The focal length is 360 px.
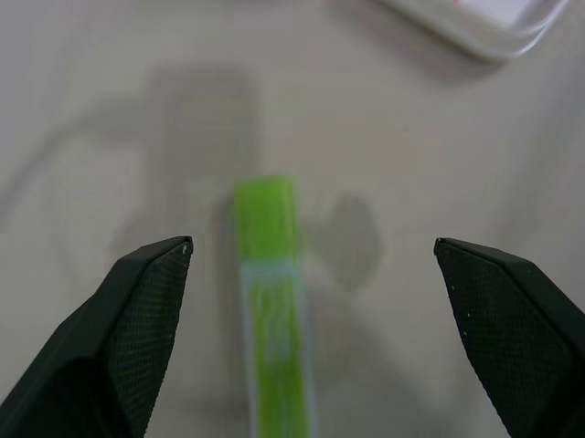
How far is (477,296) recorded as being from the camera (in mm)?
83

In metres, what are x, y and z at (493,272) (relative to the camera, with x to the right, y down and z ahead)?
(0.043, 0.011, 0.077)

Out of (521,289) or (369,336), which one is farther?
(369,336)

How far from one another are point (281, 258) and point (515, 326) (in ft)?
0.31

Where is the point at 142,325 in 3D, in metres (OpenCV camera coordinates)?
(-0.029, 0.020, 0.070)

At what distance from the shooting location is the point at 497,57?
156 millimetres

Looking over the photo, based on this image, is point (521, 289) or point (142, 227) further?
point (142, 227)

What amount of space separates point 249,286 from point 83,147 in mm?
106

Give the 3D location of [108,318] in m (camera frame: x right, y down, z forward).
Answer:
(-0.032, 0.017, 0.062)

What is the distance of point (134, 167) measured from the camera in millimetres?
167

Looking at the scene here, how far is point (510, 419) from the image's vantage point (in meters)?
0.07

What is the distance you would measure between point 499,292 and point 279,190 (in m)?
0.10

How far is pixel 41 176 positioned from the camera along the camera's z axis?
0.17 metres

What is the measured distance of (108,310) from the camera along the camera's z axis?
2.49 inches

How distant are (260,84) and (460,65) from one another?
3.56 inches

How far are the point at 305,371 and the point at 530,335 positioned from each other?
0.09 meters

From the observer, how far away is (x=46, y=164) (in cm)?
17.2

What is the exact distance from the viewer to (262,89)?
0.551ft

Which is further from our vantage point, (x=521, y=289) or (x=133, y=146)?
(x=133, y=146)

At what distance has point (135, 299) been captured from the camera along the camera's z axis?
6.8 centimetres
